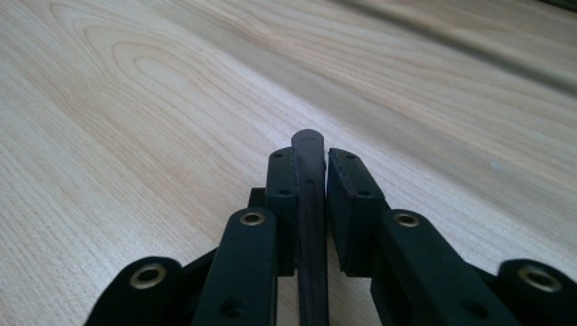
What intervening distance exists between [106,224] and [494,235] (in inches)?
5.59

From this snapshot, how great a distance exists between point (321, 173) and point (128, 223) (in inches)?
3.03

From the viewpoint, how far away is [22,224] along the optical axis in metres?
0.117

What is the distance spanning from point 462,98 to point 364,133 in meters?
0.049

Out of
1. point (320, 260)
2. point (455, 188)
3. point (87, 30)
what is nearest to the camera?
point (320, 260)

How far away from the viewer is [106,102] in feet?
0.485

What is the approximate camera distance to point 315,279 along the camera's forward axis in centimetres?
8.2

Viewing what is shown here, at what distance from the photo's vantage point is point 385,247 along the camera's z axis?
65 mm

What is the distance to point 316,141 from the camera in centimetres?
10.4

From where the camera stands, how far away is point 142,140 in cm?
13.4

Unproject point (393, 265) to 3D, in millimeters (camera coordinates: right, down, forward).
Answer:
(22, 21, 60)

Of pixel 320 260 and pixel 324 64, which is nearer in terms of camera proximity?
pixel 320 260

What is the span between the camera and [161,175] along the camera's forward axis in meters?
0.123

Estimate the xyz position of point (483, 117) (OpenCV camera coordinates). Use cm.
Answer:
(8.4, -2.0, 12.7)

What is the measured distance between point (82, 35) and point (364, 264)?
0.205 m

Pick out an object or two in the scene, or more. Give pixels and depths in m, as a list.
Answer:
- dark slim rod [310, 204]: 0.092 m

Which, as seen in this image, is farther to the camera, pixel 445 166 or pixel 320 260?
pixel 445 166

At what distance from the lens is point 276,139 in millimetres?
128
